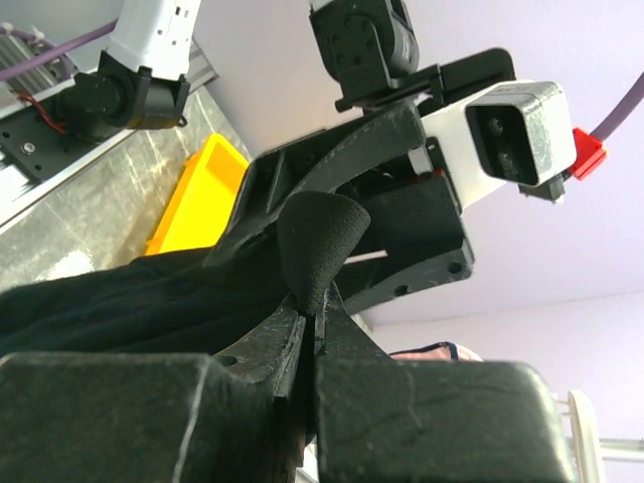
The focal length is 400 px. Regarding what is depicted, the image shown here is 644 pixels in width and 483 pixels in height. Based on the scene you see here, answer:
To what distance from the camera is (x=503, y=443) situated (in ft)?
0.096

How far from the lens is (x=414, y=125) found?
18.6 centimetres

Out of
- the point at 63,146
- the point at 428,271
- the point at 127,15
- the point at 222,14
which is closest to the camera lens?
the point at 428,271

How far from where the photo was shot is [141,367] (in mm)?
34

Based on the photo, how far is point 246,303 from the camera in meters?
0.176

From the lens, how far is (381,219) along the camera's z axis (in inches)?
8.90

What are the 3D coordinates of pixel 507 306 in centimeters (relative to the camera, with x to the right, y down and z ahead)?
(40.6, 15.3, 89.6)

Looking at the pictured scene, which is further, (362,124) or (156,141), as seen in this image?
(156,141)

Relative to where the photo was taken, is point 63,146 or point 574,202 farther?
point 574,202

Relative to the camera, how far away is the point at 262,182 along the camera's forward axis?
0.224m

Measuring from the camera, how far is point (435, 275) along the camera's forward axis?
223mm

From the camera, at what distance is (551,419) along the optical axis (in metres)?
0.031

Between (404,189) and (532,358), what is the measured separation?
737mm

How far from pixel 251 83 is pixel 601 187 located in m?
0.638

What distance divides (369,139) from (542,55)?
52.0 centimetres

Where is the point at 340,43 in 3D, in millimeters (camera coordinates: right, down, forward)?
(8, -136, 273)

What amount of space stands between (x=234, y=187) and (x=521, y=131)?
0.564 metres

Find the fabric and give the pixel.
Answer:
(122, 302)
